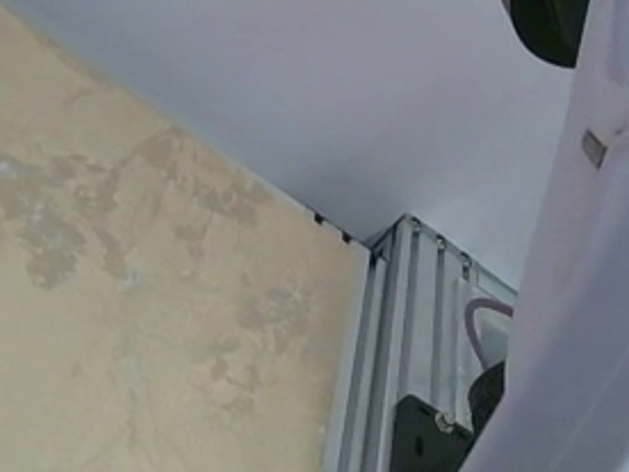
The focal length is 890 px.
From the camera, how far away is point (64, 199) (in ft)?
1.839

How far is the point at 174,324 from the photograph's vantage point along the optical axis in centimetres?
54.9

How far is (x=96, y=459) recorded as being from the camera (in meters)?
0.451

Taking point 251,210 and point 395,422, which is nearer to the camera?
point 395,422

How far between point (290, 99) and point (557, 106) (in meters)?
0.219

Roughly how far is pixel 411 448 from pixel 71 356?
0.239 metres

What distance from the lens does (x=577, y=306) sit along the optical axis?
0.075 m

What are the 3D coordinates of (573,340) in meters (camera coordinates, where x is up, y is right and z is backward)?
(-0.009, 0.022, -0.075)

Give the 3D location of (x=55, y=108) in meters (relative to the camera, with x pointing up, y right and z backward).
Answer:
(0.089, -0.180, -0.616)

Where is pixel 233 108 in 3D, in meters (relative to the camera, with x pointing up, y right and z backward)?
(0.108, -0.068, -0.751)

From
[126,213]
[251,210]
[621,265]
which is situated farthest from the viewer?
[251,210]

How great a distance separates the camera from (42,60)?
640mm

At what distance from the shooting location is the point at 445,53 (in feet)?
2.331

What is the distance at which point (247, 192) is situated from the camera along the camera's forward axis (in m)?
0.692

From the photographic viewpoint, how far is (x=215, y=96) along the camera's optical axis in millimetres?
746

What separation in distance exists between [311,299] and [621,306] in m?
0.580

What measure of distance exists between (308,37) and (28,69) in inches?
8.65

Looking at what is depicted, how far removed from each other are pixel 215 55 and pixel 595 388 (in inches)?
26.73

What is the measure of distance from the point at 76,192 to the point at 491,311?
0.401m

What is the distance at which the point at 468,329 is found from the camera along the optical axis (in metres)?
0.757

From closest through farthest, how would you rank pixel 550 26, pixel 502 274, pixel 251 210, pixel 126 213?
pixel 550 26
pixel 126 213
pixel 251 210
pixel 502 274

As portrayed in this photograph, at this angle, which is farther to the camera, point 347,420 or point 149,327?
point 347,420
